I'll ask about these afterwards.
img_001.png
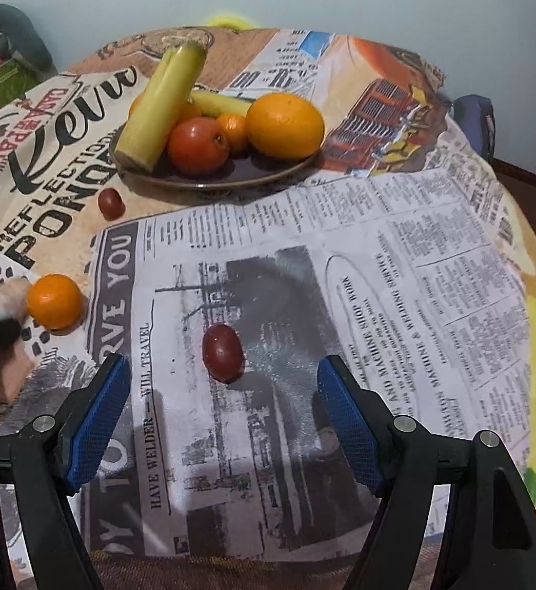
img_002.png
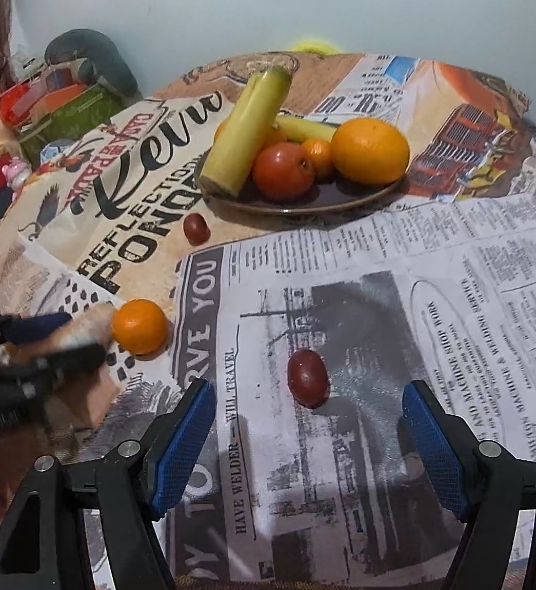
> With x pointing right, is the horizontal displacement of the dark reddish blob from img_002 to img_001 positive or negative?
negative
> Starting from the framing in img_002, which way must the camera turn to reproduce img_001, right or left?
right
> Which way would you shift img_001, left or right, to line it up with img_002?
right
